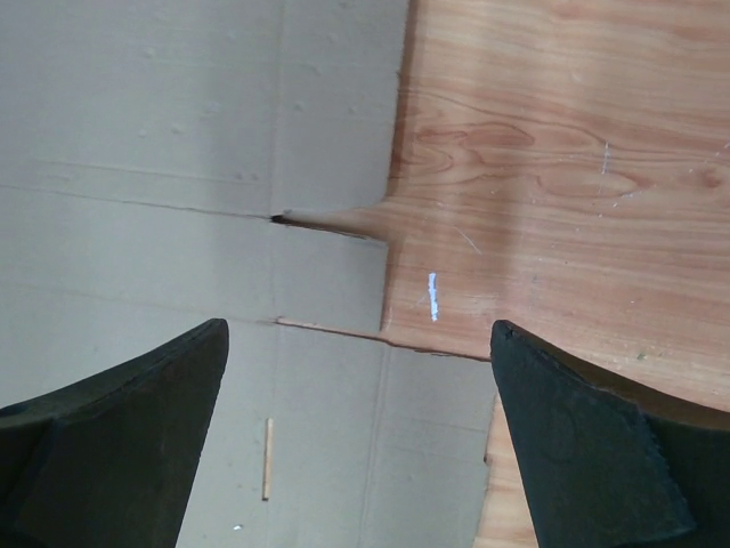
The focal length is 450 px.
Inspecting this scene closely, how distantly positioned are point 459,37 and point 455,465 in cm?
22.3

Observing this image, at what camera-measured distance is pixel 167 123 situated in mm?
229

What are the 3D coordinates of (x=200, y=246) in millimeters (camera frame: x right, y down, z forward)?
(-89, -14, 242)

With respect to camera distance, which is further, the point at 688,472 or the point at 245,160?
the point at 245,160

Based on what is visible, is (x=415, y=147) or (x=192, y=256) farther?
(x=192, y=256)

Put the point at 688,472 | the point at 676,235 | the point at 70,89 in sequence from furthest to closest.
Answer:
the point at 70,89 > the point at 676,235 > the point at 688,472

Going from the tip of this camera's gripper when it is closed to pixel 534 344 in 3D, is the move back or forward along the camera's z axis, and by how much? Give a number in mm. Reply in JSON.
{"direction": "back", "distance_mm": 31}

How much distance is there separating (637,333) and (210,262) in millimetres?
225

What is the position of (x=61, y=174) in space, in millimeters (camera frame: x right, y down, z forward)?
(-168, -54, 244)

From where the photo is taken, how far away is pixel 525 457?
12.0 cm

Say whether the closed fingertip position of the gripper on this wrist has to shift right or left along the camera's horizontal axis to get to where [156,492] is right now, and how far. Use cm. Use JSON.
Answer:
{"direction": "left", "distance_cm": 4.0}

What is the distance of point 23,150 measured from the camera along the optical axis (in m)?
0.24

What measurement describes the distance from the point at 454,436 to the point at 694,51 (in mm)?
215

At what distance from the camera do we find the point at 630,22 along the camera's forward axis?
0.618ft

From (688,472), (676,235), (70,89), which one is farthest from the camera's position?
(70,89)

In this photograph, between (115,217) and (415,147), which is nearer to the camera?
(415,147)

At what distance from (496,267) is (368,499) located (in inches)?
6.29

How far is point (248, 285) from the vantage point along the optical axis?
0.24 meters

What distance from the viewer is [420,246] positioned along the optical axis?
0.23 m

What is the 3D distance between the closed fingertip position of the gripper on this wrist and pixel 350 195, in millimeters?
94

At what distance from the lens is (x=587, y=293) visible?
21.9cm

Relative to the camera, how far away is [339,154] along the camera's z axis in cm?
22.0

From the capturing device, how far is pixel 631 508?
7.3 centimetres

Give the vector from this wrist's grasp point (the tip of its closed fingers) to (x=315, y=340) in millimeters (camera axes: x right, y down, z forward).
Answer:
(-19, 19, 97)

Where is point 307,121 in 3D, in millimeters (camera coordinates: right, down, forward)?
(-27, -74, 218)

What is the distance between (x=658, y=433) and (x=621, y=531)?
0.02 metres

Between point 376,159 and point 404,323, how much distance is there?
0.09 m
